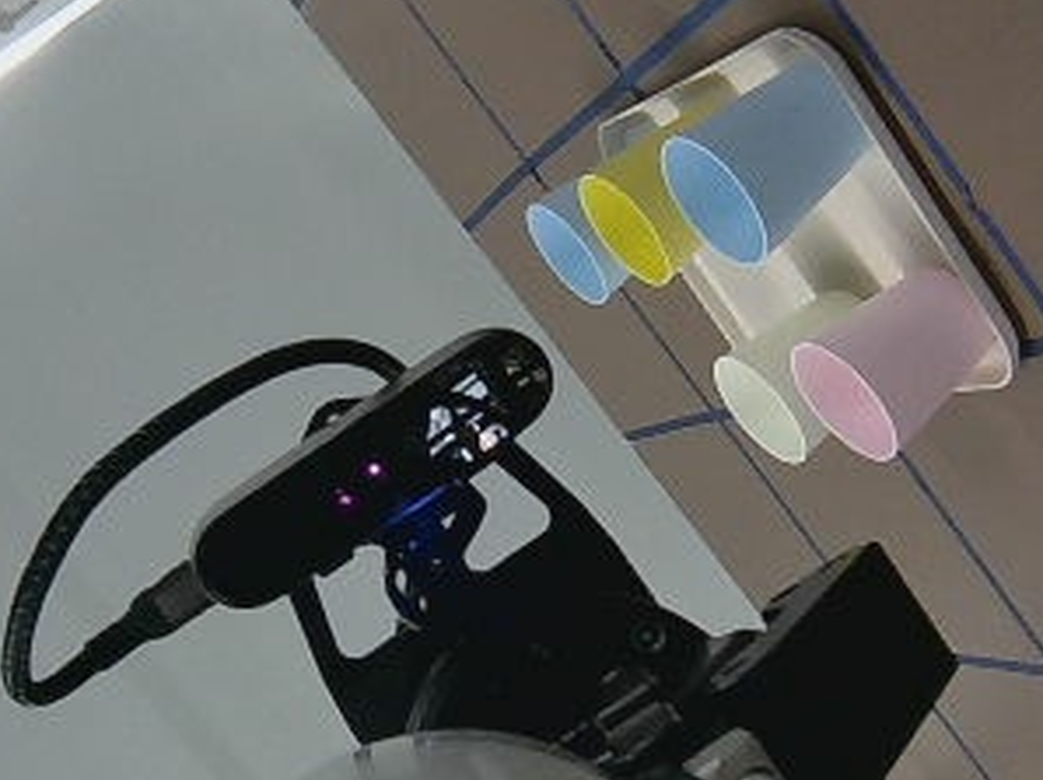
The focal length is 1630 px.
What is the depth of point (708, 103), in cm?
92.0
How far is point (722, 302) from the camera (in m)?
1.108
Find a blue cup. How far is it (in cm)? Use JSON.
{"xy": [757, 166], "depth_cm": 78.3}
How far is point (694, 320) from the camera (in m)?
1.178
